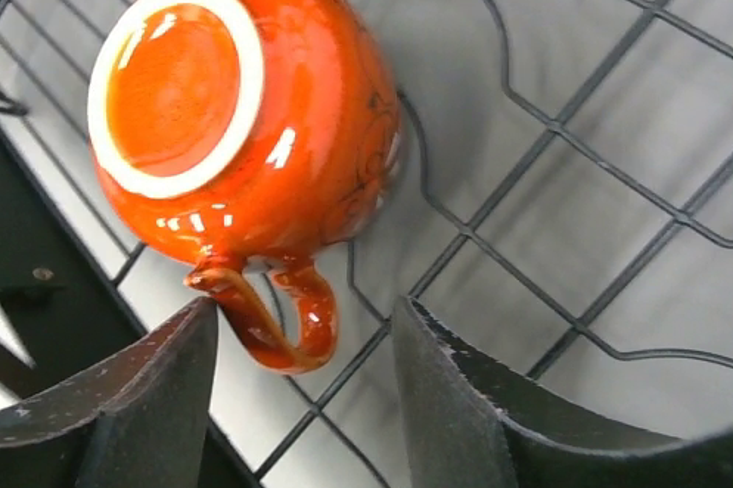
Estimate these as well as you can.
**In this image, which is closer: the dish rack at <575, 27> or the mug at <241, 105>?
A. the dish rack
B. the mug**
B

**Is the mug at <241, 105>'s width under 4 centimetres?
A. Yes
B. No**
B

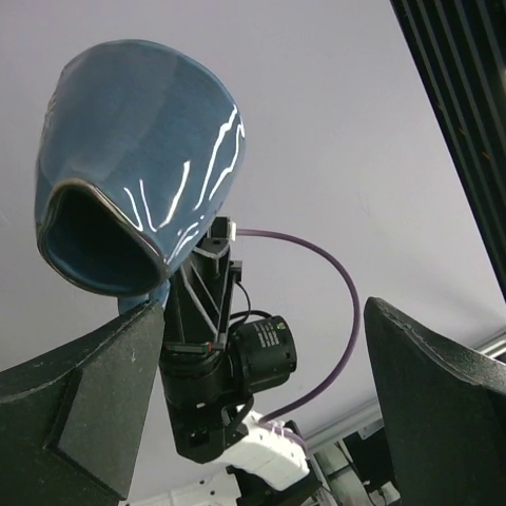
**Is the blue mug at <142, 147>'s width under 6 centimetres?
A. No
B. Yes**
A

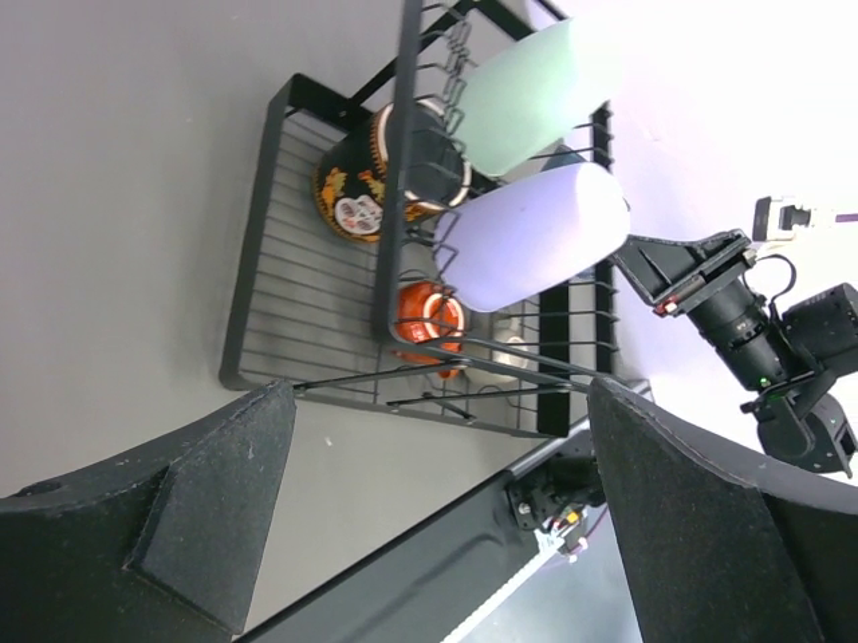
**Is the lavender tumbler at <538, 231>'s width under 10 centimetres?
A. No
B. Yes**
B

